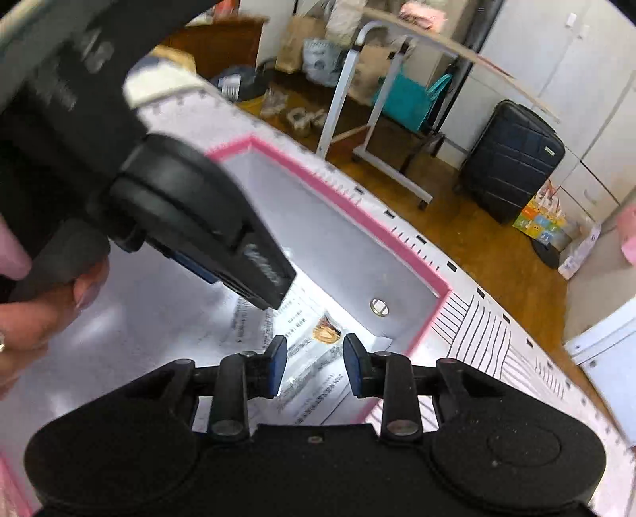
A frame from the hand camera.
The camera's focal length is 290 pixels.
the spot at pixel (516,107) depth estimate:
86.3 cm
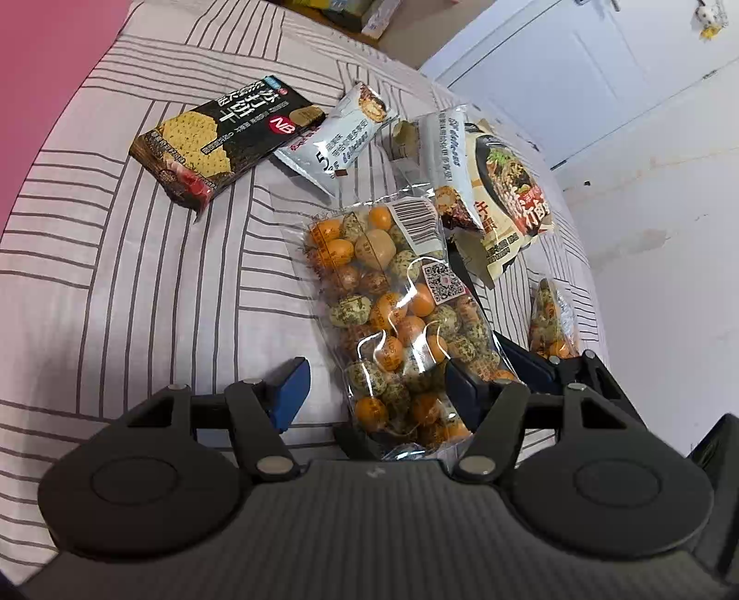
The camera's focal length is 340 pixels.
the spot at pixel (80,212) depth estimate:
11.6 cm
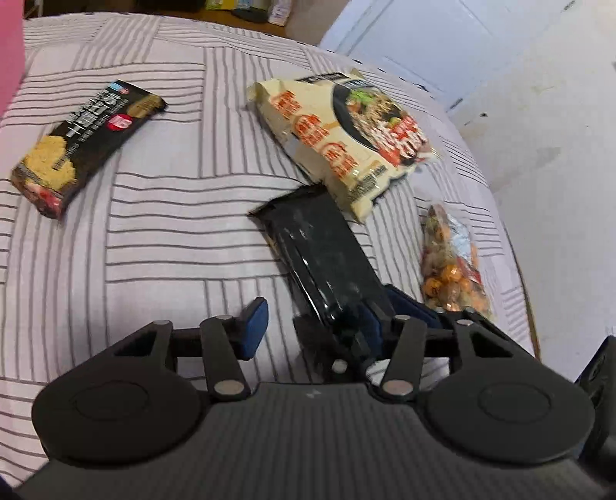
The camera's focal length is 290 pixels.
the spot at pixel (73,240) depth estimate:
12.3 cm
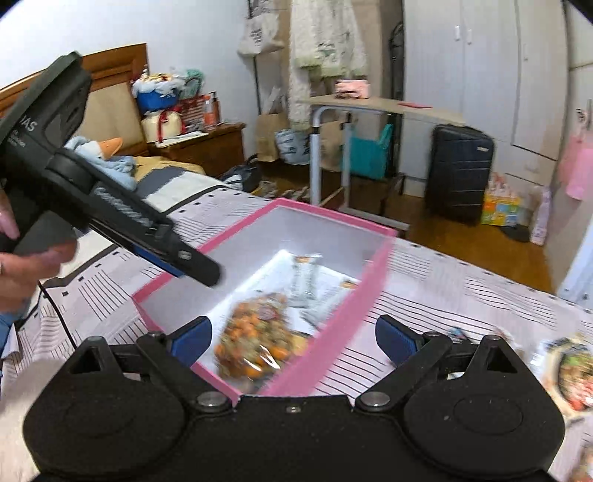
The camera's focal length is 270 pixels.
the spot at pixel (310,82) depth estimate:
123.6 cm
